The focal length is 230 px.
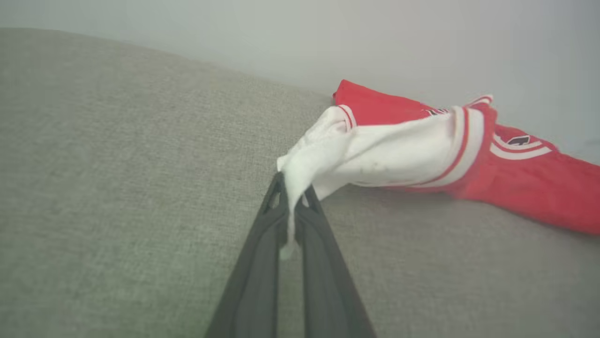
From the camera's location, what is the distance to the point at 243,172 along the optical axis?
159mm

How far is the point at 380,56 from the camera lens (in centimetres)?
39.7

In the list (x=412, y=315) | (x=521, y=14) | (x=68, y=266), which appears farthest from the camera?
(x=521, y=14)

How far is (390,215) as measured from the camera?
0.551ft

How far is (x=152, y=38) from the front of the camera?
393 millimetres

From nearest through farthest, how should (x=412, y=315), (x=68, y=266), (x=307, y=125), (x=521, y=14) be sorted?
1. (x=68, y=266)
2. (x=412, y=315)
3. (x=307, y=125)
4. (x=521, y=14)

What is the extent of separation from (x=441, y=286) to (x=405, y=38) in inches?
14.80

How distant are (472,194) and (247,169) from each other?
0.198 meters

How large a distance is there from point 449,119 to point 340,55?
326 millimetres

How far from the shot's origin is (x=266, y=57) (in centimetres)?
40.8

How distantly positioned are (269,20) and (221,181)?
32.2 cm

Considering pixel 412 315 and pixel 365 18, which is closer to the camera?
pixel 412 315

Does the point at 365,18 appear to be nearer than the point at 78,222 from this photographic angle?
No

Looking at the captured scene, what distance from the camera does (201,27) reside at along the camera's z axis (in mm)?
379

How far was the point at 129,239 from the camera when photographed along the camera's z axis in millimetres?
112

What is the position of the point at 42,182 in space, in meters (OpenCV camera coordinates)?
(-0.140, 0.013, 0.119)

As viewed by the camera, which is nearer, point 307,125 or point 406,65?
point 307,125

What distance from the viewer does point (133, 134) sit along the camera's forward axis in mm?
157

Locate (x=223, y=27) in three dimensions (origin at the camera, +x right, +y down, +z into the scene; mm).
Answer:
(-124, -218, 378)

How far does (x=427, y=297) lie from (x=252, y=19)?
41.5 cm

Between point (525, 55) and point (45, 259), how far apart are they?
63.0 cm

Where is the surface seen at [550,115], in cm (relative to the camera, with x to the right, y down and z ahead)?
(53.9, -9.3, 46.1)

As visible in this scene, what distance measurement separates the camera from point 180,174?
0.476 feet
